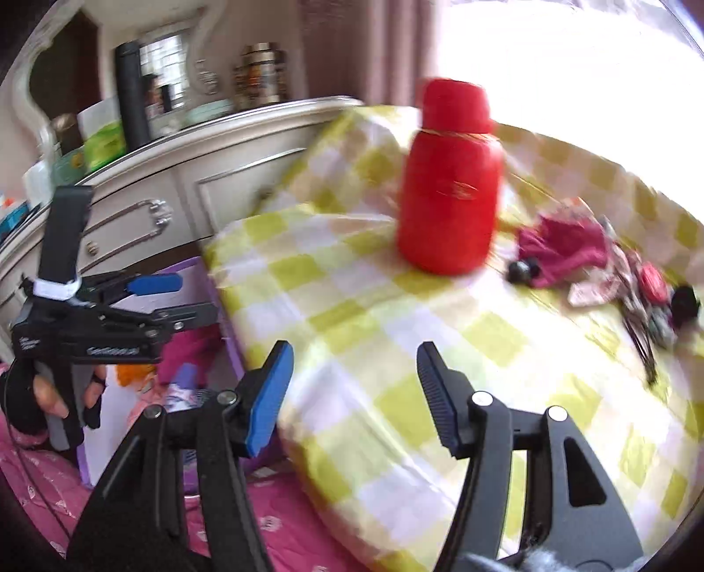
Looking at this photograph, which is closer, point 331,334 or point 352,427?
point 352,427

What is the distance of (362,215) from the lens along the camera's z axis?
1.411 feet

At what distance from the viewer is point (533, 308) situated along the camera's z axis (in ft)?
0.875

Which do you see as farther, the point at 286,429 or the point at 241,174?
the point at 241,174

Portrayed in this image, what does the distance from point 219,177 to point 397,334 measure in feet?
1.260

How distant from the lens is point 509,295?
0.944 ft

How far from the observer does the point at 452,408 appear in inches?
2.80

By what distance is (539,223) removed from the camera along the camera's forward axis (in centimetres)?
33.4

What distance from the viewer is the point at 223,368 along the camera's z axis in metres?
0.285

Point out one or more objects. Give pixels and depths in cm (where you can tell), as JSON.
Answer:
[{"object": "yellow-and-white checked cloth", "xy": [396, 351], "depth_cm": 24.2}, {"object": "white dresser", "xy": [175, 185], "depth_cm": 37.4}, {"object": "pink quilt", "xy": [39, 483]}, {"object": "red bottle", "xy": [453, 185], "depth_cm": 26.0}, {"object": "magenta cloth", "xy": [562, 245], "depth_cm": 30.4}]

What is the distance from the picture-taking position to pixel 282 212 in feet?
1.344

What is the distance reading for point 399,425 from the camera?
186 millimetres

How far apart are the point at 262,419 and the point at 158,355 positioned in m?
0.109

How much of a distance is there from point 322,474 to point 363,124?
19.13 inches

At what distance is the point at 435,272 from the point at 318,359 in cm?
17.8

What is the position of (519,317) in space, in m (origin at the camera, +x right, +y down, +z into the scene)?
(0.183, 0.047, 0.258)

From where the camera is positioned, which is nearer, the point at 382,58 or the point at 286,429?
the point at 286,429

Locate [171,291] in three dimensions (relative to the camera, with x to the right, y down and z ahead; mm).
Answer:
(-185, 16, 227)
